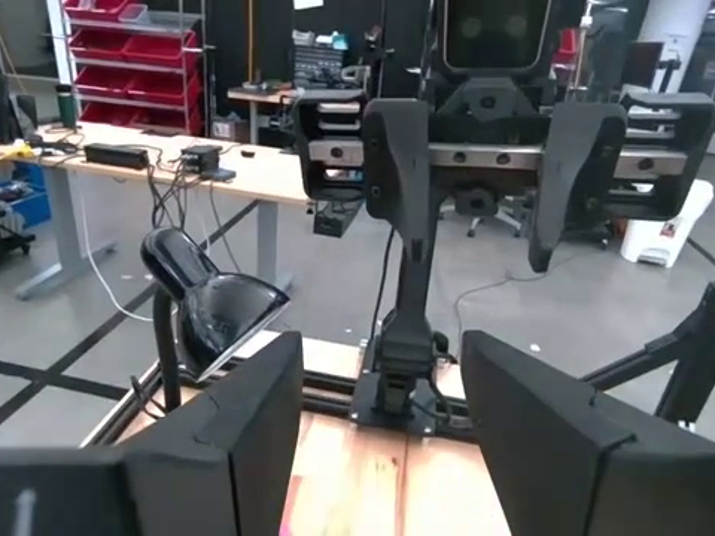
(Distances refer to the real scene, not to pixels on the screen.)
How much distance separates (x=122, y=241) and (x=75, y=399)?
1.587m

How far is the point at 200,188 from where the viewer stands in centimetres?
197.0

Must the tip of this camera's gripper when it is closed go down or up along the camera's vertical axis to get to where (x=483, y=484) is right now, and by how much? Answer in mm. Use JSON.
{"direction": "down", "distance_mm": 269}

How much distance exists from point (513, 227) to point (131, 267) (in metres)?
3.115

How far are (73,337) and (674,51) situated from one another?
4913 mm

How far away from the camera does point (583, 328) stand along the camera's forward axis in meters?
2.838

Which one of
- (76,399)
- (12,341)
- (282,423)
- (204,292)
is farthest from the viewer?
(12,341)

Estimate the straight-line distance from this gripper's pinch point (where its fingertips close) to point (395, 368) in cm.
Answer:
57.3

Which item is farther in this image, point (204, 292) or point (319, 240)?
point (319, 240)

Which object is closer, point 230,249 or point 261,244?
point 261,244

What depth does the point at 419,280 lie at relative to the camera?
63.7 cm

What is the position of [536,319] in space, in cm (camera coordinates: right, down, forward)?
(105.7, 30.4, 287.7)

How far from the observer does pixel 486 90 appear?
8.74 inches

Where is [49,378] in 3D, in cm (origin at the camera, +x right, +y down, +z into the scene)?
(-129.1, 46.5, 196.1)

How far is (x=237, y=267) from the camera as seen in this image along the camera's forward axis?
9.738 feet

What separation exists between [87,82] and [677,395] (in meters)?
5.642

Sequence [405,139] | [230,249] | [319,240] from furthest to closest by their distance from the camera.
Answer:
[319,240] > [230,249] > [405,139]

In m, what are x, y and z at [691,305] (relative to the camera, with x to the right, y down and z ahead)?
(2.215, 0.252, 3.242)

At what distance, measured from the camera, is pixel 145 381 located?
2.388ft

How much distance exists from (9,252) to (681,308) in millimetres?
4294

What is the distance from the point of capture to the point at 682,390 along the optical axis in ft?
2.031

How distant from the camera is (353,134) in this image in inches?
9.77

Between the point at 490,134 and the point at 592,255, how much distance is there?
405.3 centimetres

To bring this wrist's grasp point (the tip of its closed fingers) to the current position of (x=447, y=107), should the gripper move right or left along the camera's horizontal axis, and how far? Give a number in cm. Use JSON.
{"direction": "right", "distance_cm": 3.6}

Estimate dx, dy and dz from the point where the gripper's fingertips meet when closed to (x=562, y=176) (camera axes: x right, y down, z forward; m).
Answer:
(0.072, -0.055, 0.077)

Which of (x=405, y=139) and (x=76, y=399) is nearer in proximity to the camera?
(x=405, y=139)

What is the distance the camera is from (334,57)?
15.105 ft
